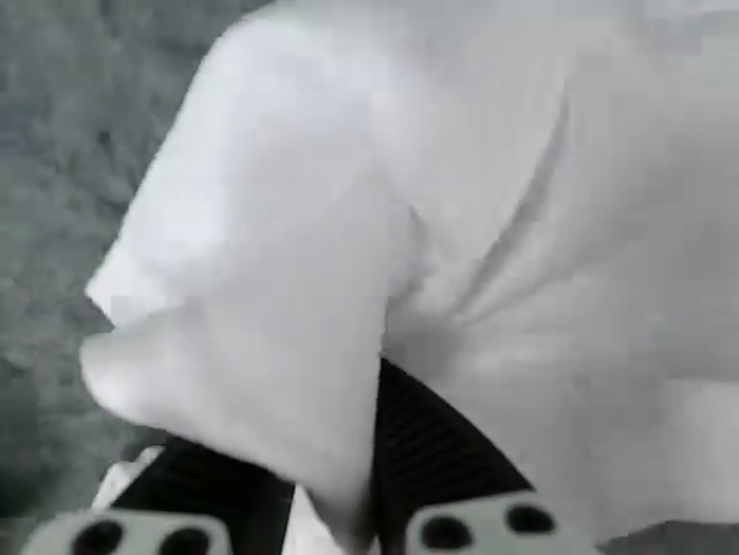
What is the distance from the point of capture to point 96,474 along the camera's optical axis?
0.163m

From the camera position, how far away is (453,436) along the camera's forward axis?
0.342 ft

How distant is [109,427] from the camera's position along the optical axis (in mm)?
157

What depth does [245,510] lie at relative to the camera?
88mm

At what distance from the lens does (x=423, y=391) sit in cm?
12.0

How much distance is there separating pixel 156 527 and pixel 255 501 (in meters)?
0.018

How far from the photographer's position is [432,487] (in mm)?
92

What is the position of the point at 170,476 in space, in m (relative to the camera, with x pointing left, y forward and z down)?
(0.033, 0.093, 0.036)

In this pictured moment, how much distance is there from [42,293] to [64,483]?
6.4cm

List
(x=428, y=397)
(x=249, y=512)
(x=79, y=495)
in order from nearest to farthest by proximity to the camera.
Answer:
(x=249, y=512), (x=428, y=397), (x=79, y=495)

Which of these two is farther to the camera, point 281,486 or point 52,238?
point 52,238

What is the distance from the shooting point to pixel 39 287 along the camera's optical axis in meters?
0.141

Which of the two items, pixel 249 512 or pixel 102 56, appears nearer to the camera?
pixel 249 512

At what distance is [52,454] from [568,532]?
14.9 centimetres

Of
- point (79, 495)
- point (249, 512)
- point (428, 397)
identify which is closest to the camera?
point (249, 512)

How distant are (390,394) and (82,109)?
9.9 cm

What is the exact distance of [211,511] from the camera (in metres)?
0.086

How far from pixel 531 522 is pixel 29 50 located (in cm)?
14.1

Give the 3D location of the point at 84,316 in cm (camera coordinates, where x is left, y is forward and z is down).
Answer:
(7.4, 14.4, 1.2)

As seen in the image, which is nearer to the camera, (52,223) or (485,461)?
(485,461)

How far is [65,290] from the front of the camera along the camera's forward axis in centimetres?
14.2

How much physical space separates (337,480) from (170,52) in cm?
10.1

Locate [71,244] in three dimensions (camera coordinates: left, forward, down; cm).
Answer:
(7.4, 13.7, -0.7)
